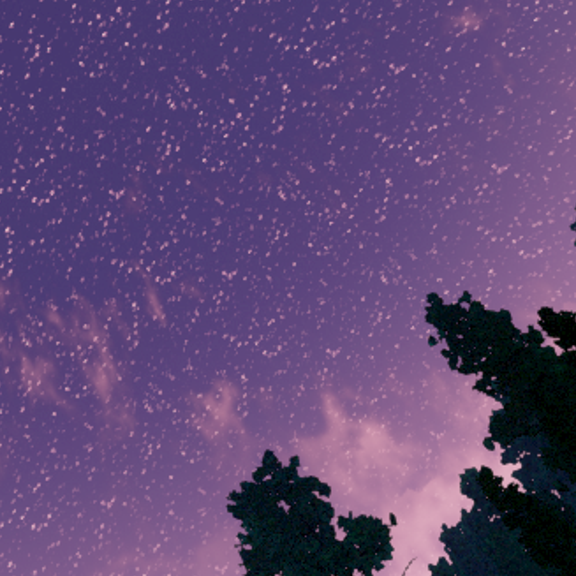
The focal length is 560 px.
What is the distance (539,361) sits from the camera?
60436 millimetres

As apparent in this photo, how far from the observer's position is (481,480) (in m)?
49.4

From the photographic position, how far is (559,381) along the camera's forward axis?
58.2 meters

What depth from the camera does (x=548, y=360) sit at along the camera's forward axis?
60.7 metres

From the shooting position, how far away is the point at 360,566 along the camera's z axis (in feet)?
247

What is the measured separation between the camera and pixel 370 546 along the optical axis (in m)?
73.1

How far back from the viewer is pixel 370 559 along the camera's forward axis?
2840 inches
